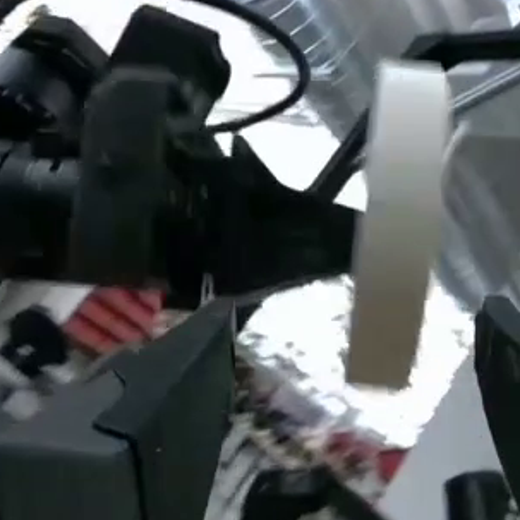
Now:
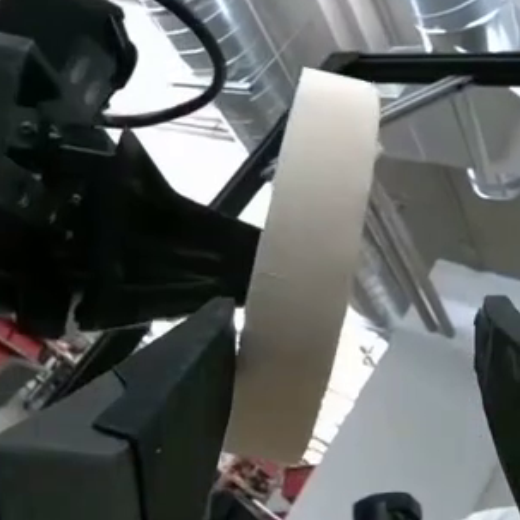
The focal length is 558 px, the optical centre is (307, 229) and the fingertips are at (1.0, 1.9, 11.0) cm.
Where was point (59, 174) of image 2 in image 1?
[189, 174]
